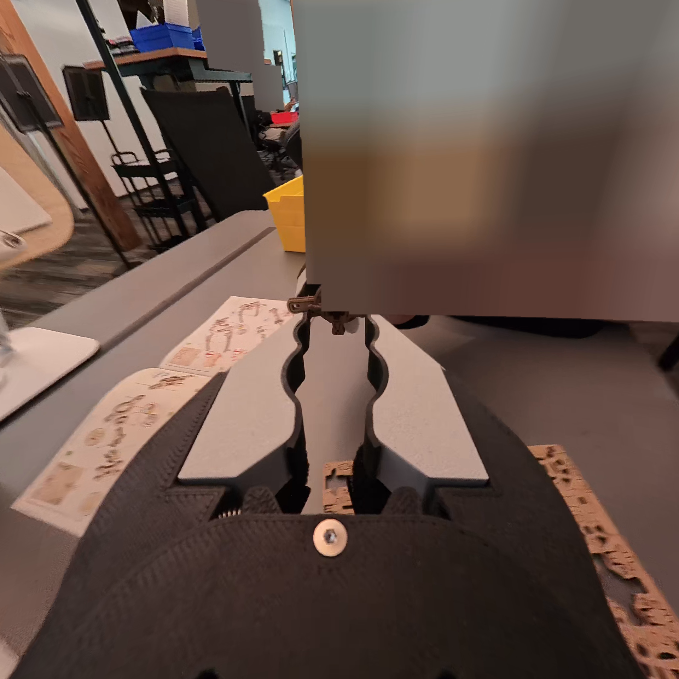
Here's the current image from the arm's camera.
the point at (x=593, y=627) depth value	4 cm
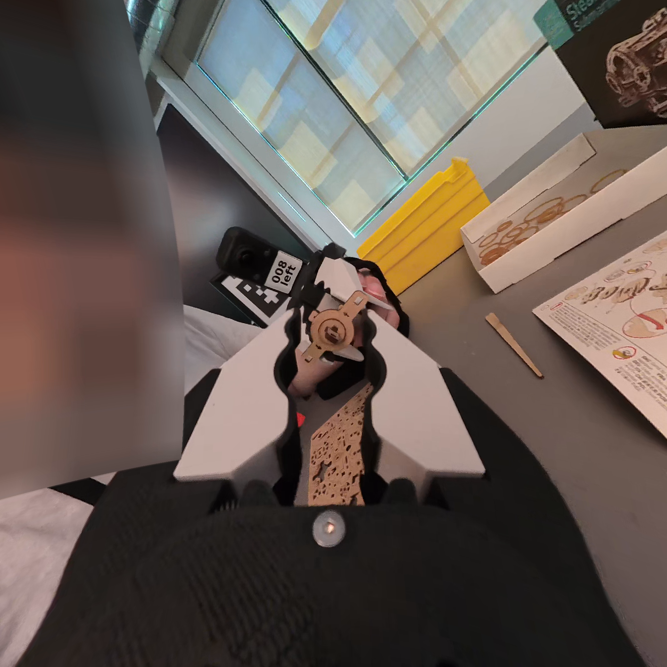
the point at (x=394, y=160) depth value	250 cm
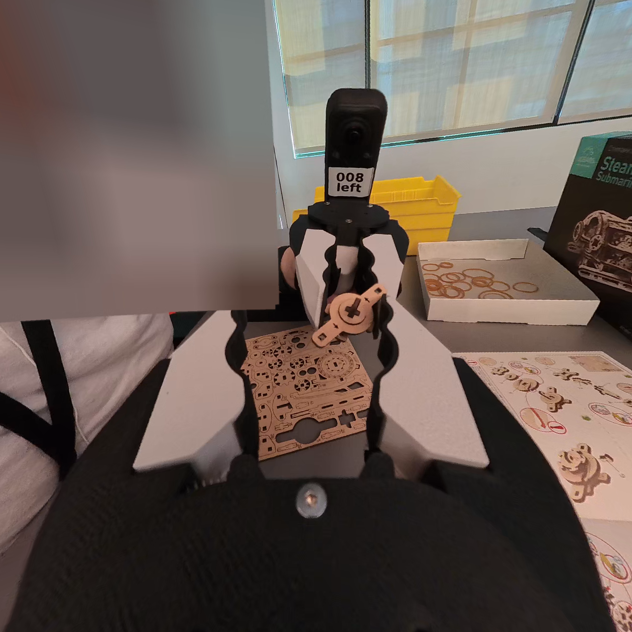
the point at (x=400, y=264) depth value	18 cm
